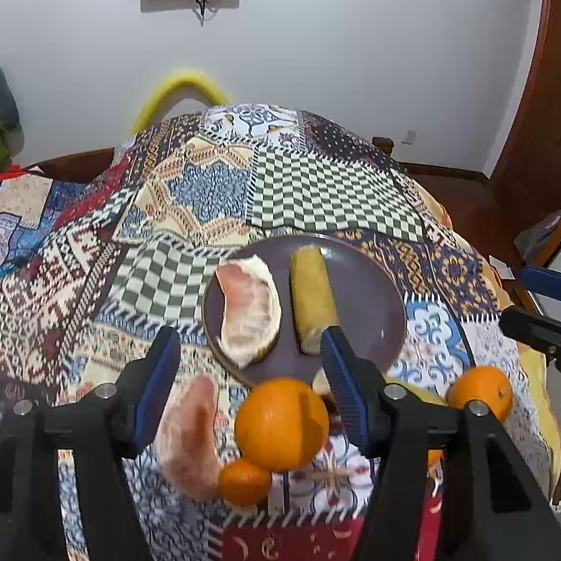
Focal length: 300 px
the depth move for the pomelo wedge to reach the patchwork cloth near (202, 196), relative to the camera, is farther
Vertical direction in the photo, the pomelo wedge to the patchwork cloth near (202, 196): up.
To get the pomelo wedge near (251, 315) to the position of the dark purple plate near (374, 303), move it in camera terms 12.3cm right, 0.3cm up and 3.0cm forward.
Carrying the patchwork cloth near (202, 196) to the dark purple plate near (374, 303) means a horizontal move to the right in the frame.
